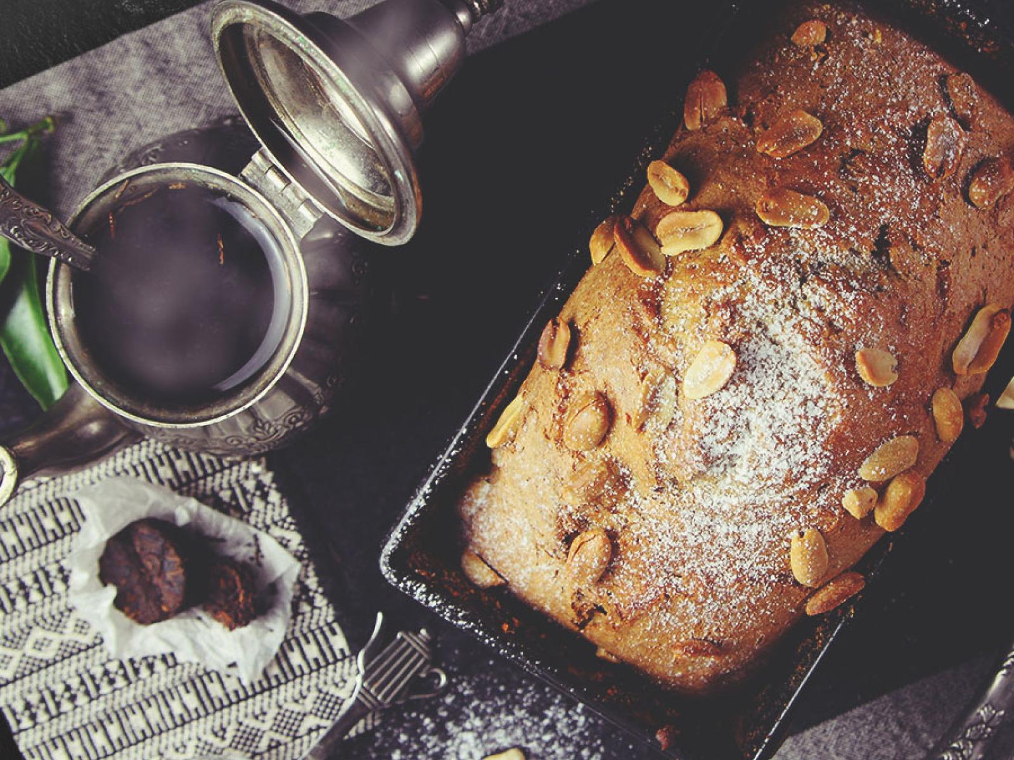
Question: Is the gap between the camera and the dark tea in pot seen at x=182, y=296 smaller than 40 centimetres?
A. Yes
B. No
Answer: A.

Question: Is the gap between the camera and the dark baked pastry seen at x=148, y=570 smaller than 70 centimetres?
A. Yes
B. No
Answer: A.

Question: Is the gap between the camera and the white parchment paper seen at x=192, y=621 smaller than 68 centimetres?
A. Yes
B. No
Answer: A.

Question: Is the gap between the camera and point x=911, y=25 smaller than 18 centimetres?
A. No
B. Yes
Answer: A.

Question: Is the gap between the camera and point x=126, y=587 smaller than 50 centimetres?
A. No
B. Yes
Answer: B.

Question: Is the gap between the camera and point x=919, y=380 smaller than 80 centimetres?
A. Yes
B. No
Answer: A.

